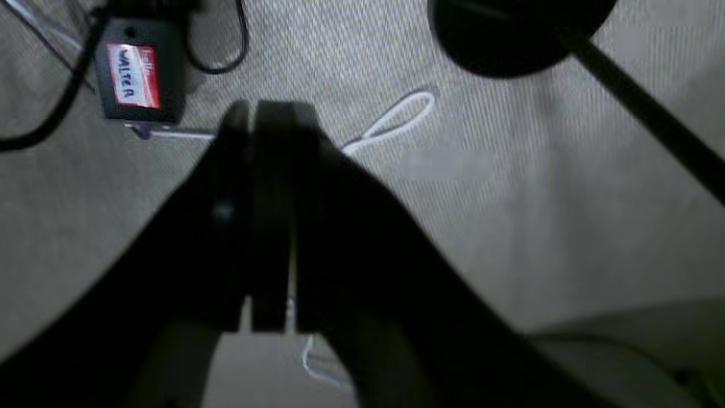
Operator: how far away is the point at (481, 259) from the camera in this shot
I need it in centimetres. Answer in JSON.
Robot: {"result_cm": 95}
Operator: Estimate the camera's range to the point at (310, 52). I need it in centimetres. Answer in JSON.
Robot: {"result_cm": 67}
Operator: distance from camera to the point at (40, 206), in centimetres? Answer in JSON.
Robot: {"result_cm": 75}
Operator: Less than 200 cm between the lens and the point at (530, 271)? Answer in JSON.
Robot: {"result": true}
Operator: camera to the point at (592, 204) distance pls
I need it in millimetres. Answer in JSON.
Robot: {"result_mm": 905}
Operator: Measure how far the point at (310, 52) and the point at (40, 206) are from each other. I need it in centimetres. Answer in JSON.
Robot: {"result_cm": 48}
